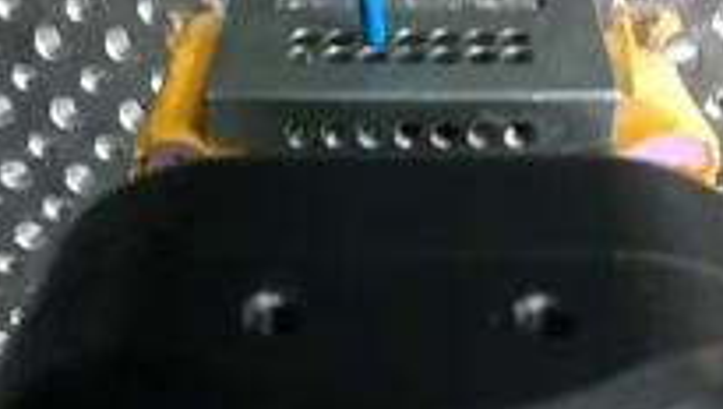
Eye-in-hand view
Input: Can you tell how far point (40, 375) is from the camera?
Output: 72 mm
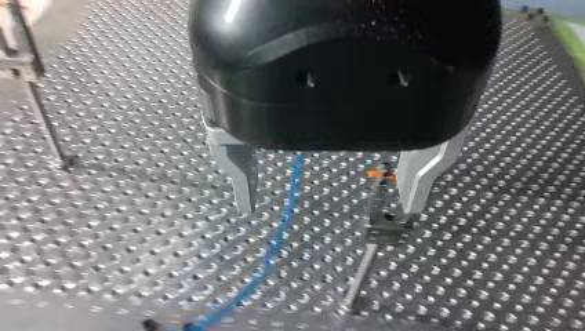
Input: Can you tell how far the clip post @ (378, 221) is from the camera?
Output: 257 mm
